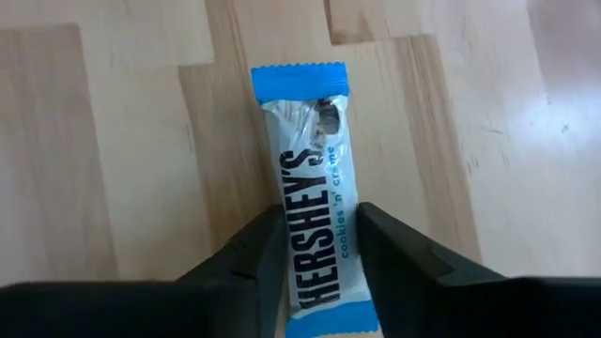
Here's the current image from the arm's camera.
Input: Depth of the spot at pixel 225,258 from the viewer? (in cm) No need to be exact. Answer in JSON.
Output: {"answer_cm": 7}
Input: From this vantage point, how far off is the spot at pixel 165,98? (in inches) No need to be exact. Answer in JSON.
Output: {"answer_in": 4}
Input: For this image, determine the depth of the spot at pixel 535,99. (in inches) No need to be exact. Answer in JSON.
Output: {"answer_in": 5}
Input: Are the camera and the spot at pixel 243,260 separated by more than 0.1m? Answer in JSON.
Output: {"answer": false}
